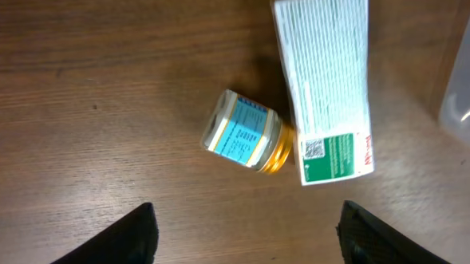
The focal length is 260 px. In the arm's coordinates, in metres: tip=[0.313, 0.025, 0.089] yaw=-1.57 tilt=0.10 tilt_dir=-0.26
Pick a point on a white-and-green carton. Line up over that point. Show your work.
White-and-green carton: at (321, 16)
Where the gripper would land: (247, 143)
Error right in the picture ≈ 0.041 m
Error up in the picture ≈ 0.071 m
Picture right, in the arm's axes = (cos(yaw), sin(yaw)) = (cos(-1.57), sin(-1.57)) = (0.001, -1.000)
Picture up, in the arm's axes = (-sin(yaw), cos(yaw)) = (1.000, 0.001)
Move = error right × picture right + error up × picture up = 0.041 × (0.001, -1.000) + 0.071 × (1.000, 0.001) = (0.071, -0.041) m
Goal = tip + move = (0.313, 0.025) + (0.071, -0.041) = (0.384, -0.016) m
Length of the move = √(0.071² + (-0.041)²) = 0.082 m
Lined up before the move (within 0.02 m)? 0.082 ≥ 0.02, so no
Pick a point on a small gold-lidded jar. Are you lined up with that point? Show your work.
Small gold-lidded jar: at (248, 135)
Where the gripper would land: (247, 143)
Error right in the picture ≈ 0.001 m
Error up in the picture ≈ 0.005 m
Picture right, in the arm's axes = (cos(yaw), sin(yaw)) = (cos(-1.57), sin(-1.57)) = (0.001, -1.000)
Picture up, in the arm's axes = (-sin(yaw), cos(yaw)) = (1.000, 0.001)
Move = error right × picture right + error up × picture up = 0.001 × (0.001, -1.000) + 0.005 × (1.000, 0.001) = (0.005, -0.001) m
Goal = tip + move = (0.313, 0.025) + (0.005, -0.001) = (0.318, 0.024) m
Length of the move = √(0.005² + (-0.001)²) = 0.005 m
Lined up (within 0.02 m)? 0.005 < 0.02, so yes
